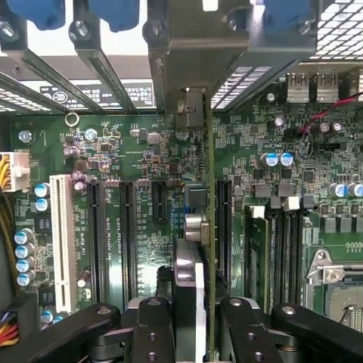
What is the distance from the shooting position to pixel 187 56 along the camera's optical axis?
0.090 meters

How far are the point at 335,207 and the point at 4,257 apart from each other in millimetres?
219

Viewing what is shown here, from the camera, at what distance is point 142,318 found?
9.2cm

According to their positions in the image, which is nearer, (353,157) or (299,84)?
(299,84)

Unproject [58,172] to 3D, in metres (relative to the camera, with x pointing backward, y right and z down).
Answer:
(-0.188, -0.079, -0.006)

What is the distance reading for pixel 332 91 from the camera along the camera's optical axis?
17.8cm

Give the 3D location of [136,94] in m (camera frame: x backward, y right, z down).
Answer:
(-0.145, -0.022, -0.043)

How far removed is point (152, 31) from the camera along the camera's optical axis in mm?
81

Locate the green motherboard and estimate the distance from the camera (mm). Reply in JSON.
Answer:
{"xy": [142, 150], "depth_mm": 191}

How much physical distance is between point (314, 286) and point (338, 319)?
29 millimetres

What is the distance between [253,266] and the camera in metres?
0.190

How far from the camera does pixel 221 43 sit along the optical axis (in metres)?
0.083

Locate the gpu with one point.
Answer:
(191, 222)

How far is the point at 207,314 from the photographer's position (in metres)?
0.112

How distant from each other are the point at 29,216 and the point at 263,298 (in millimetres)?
155

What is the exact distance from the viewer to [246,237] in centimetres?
19.6

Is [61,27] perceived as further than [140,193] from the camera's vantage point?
No

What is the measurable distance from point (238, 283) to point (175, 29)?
0.541 ft
